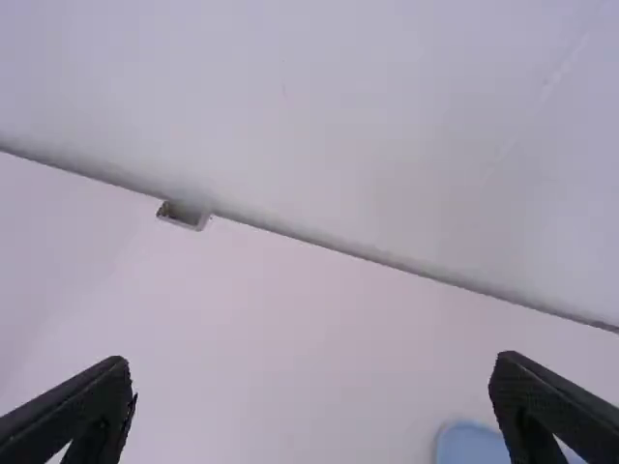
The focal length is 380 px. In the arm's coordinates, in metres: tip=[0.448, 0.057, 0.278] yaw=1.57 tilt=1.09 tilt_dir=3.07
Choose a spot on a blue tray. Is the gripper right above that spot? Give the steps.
Blue tray: pixel (469, 446)
Spot straight below the gripper: below the picture
Error right in the picture ~ 0.196 m
Error up in the picture ~ 0.023 m
Picture right, in the arm's axes = (cos(yaw), sin(yaw)) = (cos(1.57), sin(1.57)) = (0.001, 1.000)
Picture up, in the arm's axes = (-sin(yaw), cos(yaw)) = (-1.000, 0.001)
Move = error right * picture right + error up * picture up = 0.196 * (0.001, 1.000) + 0.023 * (-1.000, 0.001) = (-0.023, 0.196) m
Target = tip + move = (0.448, 0.057) + (-0.023, 0.196) = (0.425, 0.253) m
Distance to move = sqrt((-0.023)**2 + 0.196**2) = 0.197 m
Lined up (within 0.02 m)? 0.197 >= 0.02, so no
